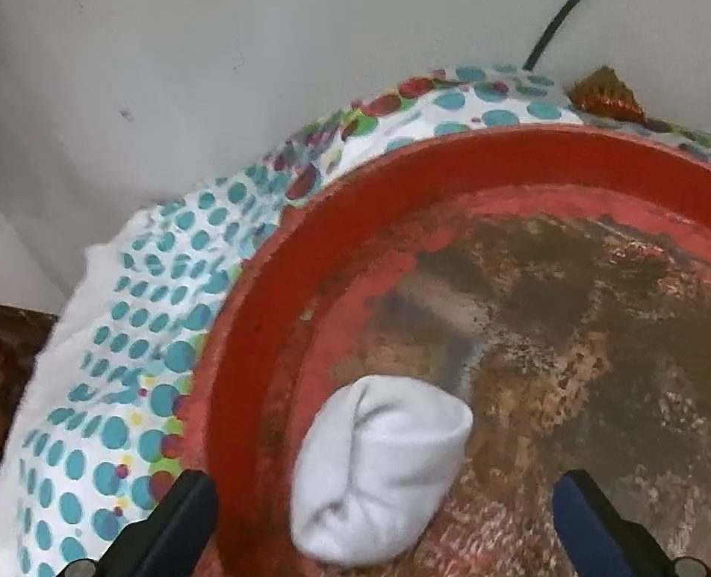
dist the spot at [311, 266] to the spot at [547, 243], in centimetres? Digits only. 12.1
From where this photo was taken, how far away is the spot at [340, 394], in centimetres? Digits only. 12.7
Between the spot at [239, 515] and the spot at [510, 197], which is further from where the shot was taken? spot at [510, 197]
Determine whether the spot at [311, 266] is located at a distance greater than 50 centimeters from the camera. Nope.
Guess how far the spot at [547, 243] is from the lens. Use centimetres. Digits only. 22.5
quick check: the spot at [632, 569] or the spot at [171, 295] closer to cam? spot at [632, 569]
